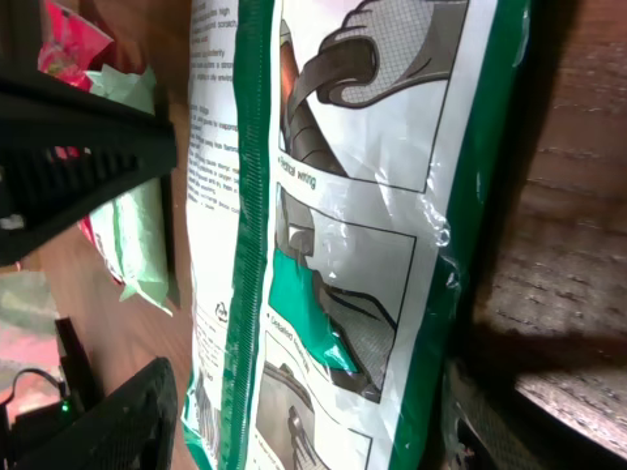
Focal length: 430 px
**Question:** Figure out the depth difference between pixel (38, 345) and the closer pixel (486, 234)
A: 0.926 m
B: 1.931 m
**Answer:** A

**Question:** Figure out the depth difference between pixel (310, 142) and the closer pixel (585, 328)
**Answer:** 0.026 m

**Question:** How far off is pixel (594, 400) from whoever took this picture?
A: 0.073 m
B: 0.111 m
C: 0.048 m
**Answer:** A

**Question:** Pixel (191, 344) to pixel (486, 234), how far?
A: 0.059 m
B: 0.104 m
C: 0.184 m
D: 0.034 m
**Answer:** C

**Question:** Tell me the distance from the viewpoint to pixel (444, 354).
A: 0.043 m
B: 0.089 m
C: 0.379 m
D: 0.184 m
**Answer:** B

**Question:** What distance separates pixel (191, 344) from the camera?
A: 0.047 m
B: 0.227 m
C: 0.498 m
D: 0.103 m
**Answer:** B

